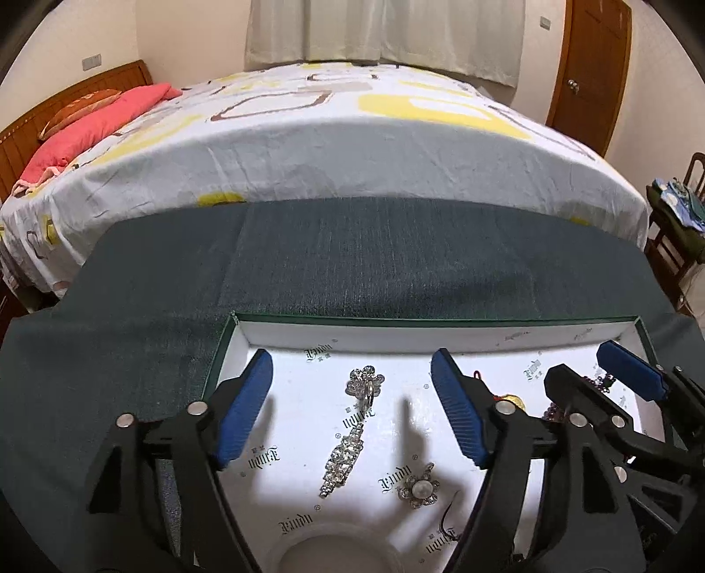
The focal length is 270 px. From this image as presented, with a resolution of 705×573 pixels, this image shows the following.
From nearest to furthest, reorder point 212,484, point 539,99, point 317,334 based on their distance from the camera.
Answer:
1. point 212,484
2. point 317,334
3. point 539,99

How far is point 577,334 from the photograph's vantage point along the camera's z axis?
0.15 m

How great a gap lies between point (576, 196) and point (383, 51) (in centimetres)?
145.7

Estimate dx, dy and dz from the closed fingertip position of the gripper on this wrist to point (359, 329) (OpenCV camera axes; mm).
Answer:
(4, -10, 18)

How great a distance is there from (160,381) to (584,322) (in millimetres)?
308

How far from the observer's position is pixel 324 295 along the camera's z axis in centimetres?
21.7

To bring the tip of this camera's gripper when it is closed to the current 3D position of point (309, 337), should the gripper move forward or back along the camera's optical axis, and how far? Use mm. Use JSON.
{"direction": "forward", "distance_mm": 25}

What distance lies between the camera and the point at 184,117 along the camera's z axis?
436mm

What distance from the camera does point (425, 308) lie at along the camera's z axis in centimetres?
20.9

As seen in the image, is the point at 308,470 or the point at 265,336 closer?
the point at 308,470

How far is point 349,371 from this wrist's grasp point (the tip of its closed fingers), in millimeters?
32

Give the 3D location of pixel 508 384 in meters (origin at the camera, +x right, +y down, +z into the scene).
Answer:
(0.102, 0.065, 0.148)

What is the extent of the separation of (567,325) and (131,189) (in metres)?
0.57

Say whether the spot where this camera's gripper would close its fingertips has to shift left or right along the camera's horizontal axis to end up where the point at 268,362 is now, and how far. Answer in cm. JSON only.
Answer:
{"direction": "left", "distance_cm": 3.6}

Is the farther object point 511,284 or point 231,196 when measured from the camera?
point 231,196

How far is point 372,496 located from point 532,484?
99mm

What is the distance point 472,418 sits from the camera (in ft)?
0.23

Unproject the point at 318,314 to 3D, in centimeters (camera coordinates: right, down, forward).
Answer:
(-2.6, 2.2, 20.5)

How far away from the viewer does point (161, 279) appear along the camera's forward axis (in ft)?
0.72

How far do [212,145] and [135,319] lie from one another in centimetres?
24.8

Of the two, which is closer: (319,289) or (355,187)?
(319,289)

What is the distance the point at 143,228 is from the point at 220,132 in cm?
17.0

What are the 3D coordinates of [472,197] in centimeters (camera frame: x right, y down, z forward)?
(15.9, -11.6, 32.4)

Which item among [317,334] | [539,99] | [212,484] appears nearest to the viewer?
[212,484]

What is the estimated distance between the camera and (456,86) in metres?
0.79

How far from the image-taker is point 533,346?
16.0 cm

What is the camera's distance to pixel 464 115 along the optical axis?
1.085ft
